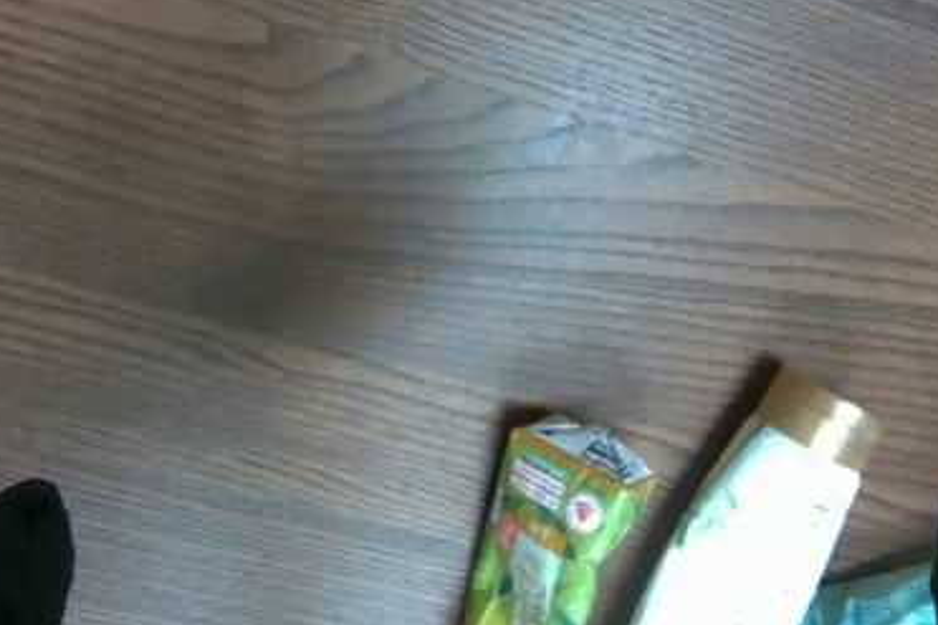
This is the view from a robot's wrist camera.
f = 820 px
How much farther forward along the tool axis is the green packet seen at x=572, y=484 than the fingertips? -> 17.1 centimeters
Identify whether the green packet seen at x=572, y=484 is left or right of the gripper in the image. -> right
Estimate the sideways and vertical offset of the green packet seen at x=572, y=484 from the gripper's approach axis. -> 3.2 centimeters right; 15.1 centimeters down
